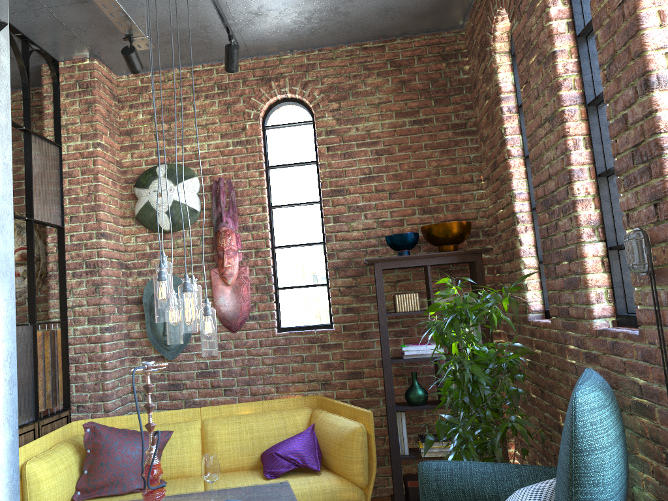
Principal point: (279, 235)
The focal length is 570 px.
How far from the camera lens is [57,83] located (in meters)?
4.21

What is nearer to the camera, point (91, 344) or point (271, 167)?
point (91, 344)

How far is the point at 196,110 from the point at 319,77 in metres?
0.97

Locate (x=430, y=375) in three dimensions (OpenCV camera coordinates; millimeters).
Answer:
(1053, 970, 3989)

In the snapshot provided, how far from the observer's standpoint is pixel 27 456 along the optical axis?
317cm

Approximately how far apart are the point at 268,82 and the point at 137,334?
2.14 m

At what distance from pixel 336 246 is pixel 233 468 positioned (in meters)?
1.65

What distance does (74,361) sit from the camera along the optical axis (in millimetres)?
3972

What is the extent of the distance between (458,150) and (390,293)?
1.14 m

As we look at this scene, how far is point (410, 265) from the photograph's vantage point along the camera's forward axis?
12.3 ft

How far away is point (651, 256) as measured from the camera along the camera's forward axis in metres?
1.83

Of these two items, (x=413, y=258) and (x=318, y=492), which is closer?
(x=318, y=492)

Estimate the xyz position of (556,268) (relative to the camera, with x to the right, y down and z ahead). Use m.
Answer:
(1.31, 0.16, 2.73)

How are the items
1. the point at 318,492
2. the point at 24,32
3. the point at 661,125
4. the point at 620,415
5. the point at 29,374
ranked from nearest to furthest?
the point at 661,125, the point at 620,415, the point at 318,492, the point at 29,374, the point at 24,32

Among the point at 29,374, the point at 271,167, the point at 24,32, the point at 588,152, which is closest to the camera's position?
the point at 588,152

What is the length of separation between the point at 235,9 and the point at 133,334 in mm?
2415

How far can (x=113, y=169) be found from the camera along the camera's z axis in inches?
170

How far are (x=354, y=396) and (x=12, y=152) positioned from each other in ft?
10.7

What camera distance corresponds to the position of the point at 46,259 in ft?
14.5

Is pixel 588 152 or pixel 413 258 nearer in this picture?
pixel 588 152

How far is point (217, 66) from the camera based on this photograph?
446cm

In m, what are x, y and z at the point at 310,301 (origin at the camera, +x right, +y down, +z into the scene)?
(0.23, 0.49, 4.28)

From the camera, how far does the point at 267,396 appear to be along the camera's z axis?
412 cm
